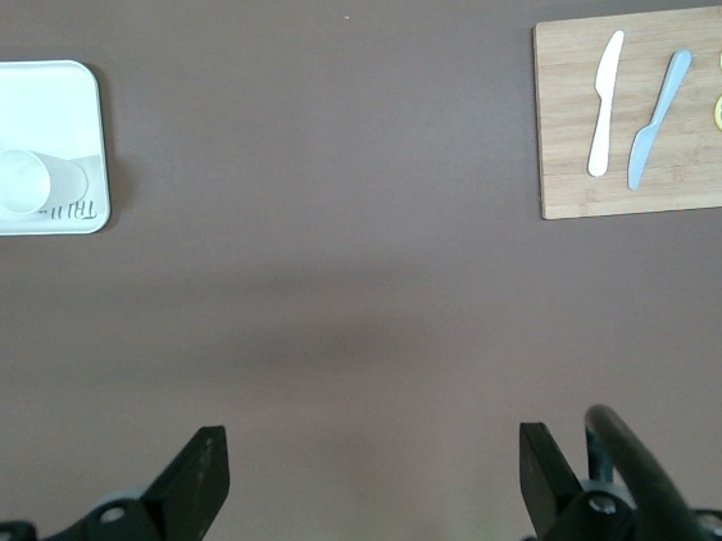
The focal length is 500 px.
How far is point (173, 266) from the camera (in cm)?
66.1
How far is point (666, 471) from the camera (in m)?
0.67
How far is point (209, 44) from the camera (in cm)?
62.4
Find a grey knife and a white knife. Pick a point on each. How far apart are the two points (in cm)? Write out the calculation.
Grey knife: at (658, 118), depth ≈ 60.4 cm
White knife: at (605, 101), depth ≈ 60.3 cm
Gap across the image ≈ 6.8 cm
Depth gap = 60.4 - 60.3 = 0.1 cm
Straight-line distance = sqrt(gap across the image^2 + depth gap^2) = sqrt(6.8^2 + 0.1^2) = 6.8 cm
